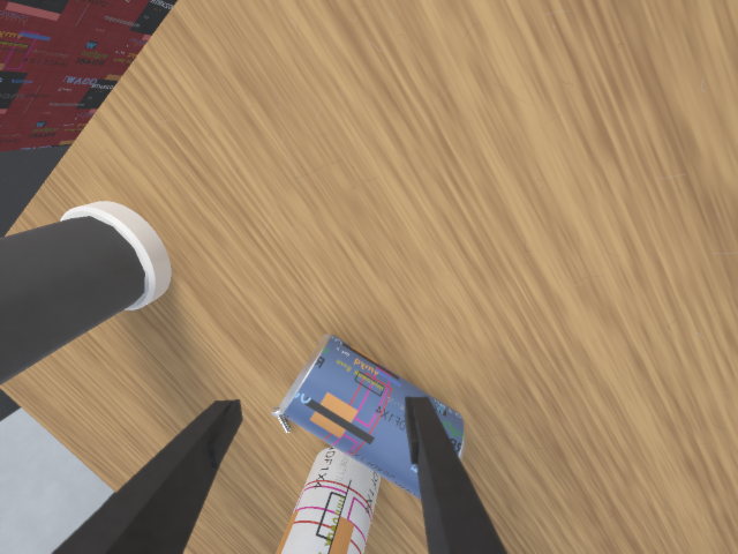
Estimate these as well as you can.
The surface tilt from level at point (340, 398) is 42 degrees.
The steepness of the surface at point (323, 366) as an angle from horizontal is 63 degrees.
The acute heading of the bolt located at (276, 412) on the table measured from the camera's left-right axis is 70 degrees.
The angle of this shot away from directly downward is 29 degrees.
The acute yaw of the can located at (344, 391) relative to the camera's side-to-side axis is 29 degrees.
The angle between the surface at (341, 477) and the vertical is 0 degrees.
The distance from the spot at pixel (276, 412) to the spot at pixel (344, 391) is 126 mm.
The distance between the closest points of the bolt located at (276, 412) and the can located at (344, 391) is 57 mm.
